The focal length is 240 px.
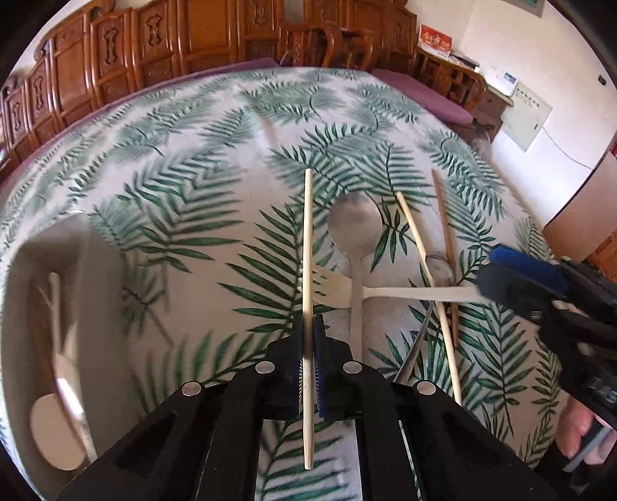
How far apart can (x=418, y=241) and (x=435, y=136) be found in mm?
255

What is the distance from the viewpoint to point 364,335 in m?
0.143

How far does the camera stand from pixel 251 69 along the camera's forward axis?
695 millimetres

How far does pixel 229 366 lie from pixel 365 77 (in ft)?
2.103

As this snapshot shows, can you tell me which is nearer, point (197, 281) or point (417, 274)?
point (197, 281)

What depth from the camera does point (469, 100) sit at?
2.516 ft

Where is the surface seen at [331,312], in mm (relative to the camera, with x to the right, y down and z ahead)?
(15, 32, 148)

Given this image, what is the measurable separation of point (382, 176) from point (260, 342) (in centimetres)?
19.4

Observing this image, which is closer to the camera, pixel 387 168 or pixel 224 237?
pixel 224 237

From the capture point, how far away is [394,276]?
167 millimetres

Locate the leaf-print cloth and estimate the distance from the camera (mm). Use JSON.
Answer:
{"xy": [174, 162], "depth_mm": 208}

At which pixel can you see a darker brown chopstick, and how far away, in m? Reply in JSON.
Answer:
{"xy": [447, 239], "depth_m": 0.193}

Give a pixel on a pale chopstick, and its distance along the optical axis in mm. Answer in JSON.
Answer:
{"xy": [307, 247], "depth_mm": 147}

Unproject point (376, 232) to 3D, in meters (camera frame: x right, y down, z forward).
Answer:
(0.054, -0.023, 0.180)

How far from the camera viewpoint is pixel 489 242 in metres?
0.201

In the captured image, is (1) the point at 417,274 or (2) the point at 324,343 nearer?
(2) the point at 324,343

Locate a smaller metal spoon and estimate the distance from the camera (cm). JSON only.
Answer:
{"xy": [440, 266], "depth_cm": 17.6}

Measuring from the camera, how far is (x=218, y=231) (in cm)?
17.0

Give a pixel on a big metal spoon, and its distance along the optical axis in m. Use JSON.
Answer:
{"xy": [356, 231], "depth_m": 0.173}

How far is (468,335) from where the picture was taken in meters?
0.148

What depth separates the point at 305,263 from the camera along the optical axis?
142 mm

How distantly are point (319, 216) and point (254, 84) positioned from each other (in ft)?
1.124
